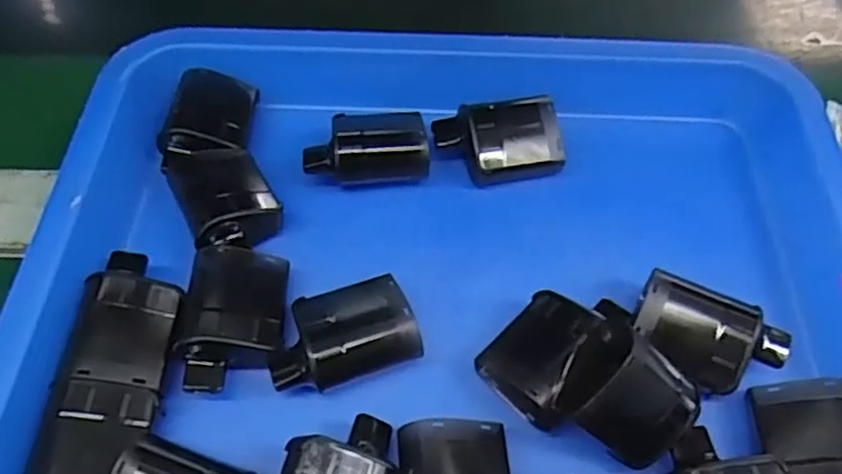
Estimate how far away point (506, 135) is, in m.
0.291
